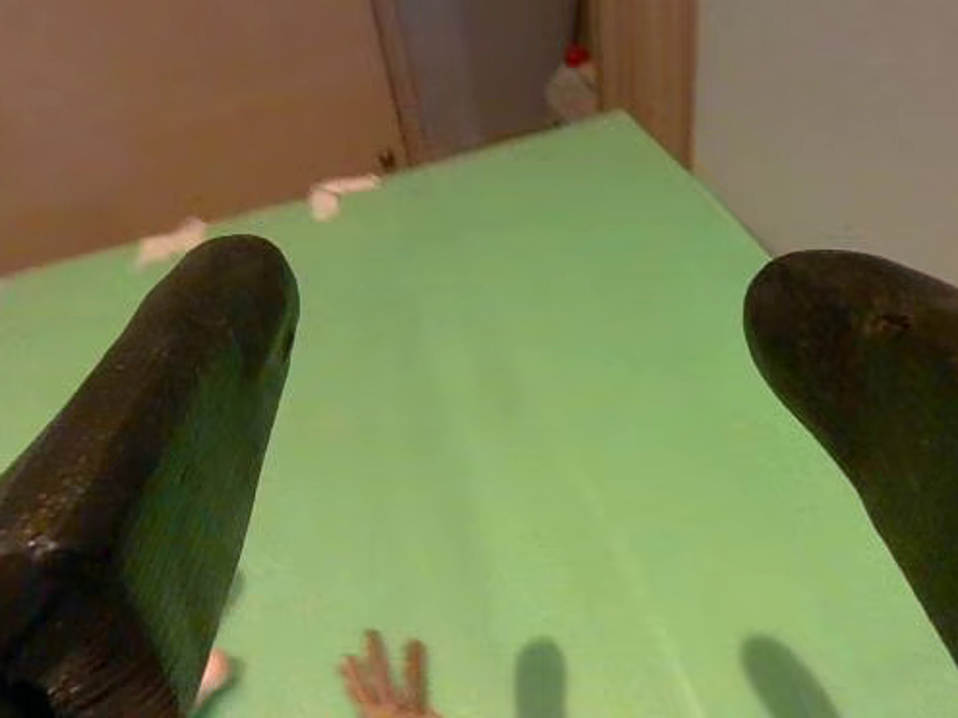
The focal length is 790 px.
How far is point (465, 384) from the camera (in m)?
0.42
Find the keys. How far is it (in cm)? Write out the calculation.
Position in the image: (376, 676)
Endpoints: (341, 674), (426, 674)
Apparent span = 426 - 341 = 85 px
Actual span: about 3.3 cm
Depth = focal length * actual span / apparent span = 790 * 3.3 / 85 = 30.7 cm
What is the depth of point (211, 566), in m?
0.07
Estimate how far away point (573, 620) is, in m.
0.31
